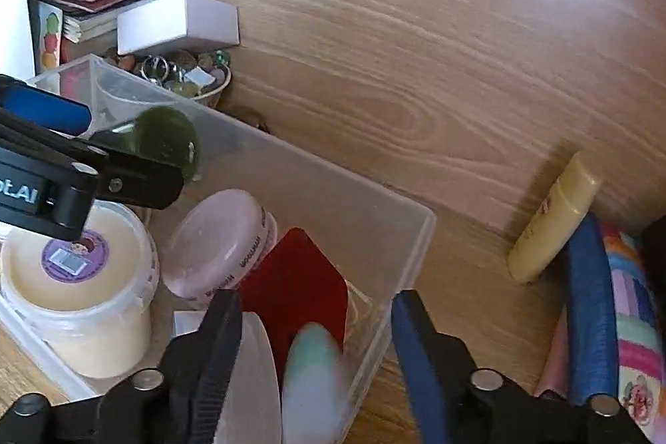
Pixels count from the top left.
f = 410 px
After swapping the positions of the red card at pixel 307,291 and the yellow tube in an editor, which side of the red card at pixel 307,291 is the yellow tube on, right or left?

left

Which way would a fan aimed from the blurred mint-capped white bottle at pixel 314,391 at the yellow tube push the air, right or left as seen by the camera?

right

